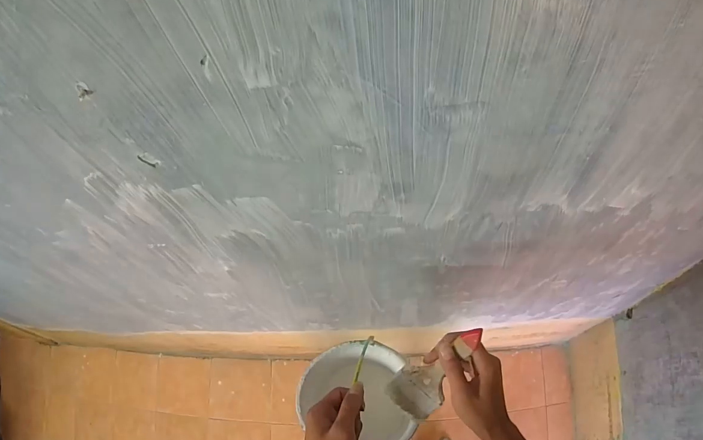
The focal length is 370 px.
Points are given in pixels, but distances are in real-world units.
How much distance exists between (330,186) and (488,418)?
0.332m

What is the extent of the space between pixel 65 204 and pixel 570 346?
1785 millimetres

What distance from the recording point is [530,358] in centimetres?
144.0

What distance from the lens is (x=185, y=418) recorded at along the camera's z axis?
4.391 feet

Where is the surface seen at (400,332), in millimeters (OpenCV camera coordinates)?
(150, 335, 1071)

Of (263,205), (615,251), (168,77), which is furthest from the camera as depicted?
(615,251)

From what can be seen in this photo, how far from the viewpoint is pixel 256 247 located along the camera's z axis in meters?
0.608

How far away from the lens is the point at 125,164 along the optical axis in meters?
0.395

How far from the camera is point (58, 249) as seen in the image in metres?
0.596

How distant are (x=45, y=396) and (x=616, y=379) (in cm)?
279.2

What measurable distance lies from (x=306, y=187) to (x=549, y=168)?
0.310 meters

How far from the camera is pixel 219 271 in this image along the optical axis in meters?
0.686

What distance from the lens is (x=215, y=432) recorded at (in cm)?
130.5

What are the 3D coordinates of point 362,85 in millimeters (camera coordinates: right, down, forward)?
(11, -124, 324)

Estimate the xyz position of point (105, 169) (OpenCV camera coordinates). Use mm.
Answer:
(-313, -74, 397)

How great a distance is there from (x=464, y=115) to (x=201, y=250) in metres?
0.479

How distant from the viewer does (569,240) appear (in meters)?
0.594

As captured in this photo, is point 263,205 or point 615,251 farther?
point 615,251

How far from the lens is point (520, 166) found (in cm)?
42.0

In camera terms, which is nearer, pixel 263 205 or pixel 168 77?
pixel 168 77

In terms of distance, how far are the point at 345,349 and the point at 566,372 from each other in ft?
4.417

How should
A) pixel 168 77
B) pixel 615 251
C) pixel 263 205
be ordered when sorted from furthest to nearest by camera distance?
pixel 615 251
pixel 263 205
pixel 168 77
